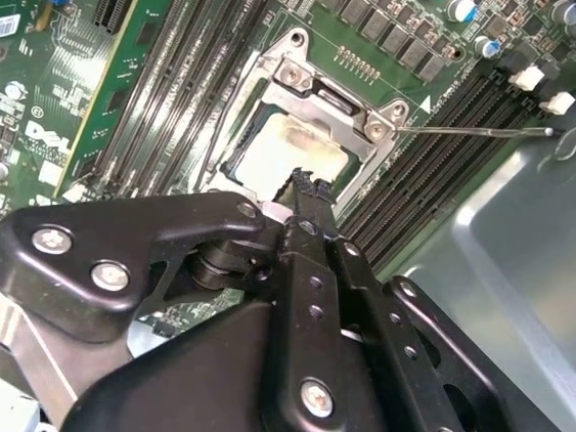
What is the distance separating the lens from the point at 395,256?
0.23m

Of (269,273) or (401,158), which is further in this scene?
(401,158)

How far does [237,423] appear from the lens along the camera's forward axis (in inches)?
2.32

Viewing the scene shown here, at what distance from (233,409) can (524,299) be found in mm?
148

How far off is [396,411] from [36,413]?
202 mm

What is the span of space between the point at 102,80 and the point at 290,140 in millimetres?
80

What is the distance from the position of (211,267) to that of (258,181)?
0.313 ft

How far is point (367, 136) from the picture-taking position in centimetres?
18.8

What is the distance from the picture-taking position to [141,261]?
75 mm

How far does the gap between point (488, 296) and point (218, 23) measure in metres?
0.16

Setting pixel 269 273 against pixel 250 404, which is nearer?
pixel 250 404

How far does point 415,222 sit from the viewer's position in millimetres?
220

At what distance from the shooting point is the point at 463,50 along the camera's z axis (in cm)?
17.5

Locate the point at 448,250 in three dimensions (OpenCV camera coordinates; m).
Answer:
(0.083, 0.018, 0.213)

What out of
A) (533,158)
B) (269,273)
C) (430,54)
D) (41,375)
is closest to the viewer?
(41,375)

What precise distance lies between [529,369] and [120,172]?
191 mm

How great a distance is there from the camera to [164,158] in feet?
0.63

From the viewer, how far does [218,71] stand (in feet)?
0.57

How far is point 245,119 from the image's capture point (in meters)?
0.18

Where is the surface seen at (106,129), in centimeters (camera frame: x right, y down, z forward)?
(-7.7, -3.7, 17.0)

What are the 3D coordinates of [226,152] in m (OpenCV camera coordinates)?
(-0.029, -0.030, 0.190)

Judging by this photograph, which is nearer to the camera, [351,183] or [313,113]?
[313,113]

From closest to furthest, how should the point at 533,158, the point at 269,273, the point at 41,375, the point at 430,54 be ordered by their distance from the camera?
the point at 41,375 < the point at 269,273 < the point at 430,54 < the point at 533,158
